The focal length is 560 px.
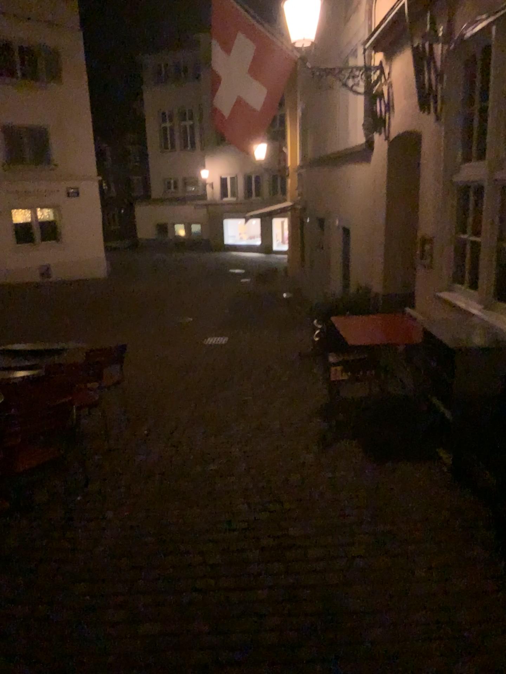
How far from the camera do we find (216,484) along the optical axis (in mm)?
3738

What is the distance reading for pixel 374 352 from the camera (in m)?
4.58

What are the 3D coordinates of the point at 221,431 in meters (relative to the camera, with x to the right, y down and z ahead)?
(-0.25, 0.85, 4.68)

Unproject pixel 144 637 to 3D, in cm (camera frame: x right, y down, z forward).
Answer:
(-43, 124, 227)

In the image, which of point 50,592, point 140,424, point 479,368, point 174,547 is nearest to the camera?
point 50,592

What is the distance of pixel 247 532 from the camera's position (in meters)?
3.09

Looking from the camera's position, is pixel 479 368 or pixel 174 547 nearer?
pixel 174 547

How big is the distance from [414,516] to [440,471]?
70 centimetres

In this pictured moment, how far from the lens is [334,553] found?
2.83 m

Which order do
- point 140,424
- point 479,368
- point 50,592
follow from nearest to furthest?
point 50,592, point 479,368, point 140,424

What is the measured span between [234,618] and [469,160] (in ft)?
12.0

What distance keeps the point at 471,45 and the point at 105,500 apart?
158 inches

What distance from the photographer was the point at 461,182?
4453 mm

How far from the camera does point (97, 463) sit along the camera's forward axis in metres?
4.14

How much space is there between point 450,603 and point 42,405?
7.95 feet

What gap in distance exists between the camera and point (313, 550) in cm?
287

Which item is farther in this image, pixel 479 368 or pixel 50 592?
pixel 479 368

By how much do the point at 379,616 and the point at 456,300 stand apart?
2919 mm

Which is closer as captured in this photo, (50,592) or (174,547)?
(50,592)

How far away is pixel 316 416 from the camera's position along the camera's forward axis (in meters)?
4.95

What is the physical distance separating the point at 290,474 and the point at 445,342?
1.37 m

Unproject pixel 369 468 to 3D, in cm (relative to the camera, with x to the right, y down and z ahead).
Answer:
(81, 96, 388)

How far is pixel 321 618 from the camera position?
7.66 ft
